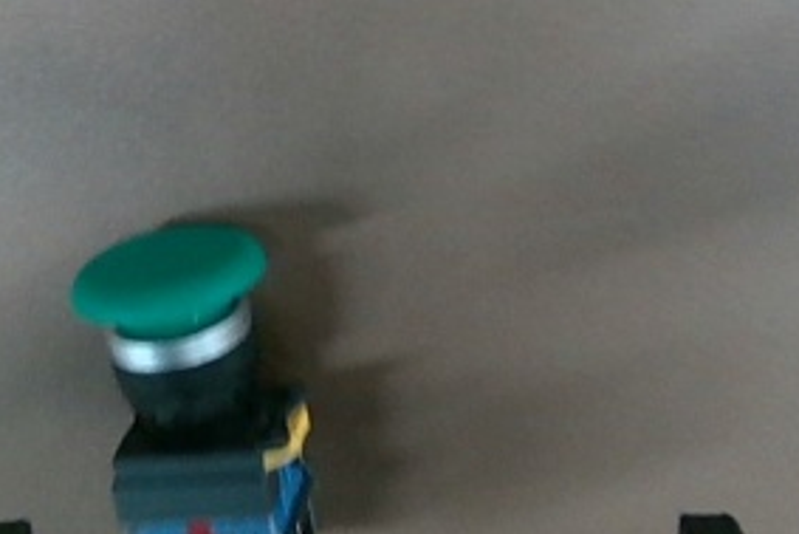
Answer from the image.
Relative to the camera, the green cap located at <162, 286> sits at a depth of 21.7 cm.
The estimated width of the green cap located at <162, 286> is 3.8 cm.
